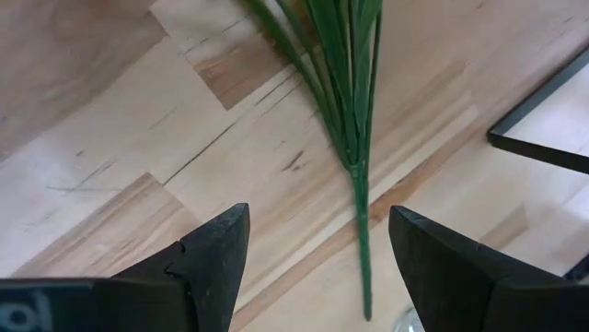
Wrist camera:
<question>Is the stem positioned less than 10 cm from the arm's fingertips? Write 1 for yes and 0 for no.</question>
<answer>1</answer>
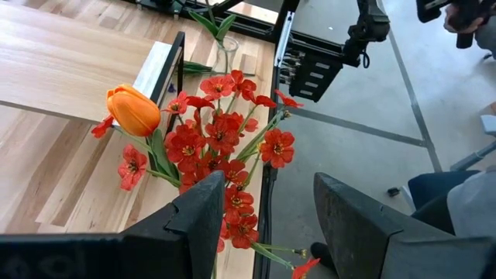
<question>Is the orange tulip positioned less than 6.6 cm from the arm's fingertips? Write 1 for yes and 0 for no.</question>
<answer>0</answer>
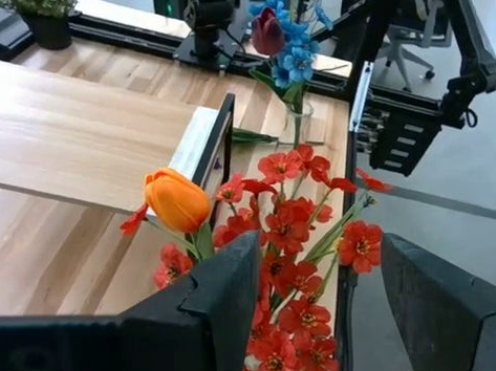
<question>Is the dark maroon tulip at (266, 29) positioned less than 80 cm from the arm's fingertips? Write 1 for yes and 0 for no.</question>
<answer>1</answer>
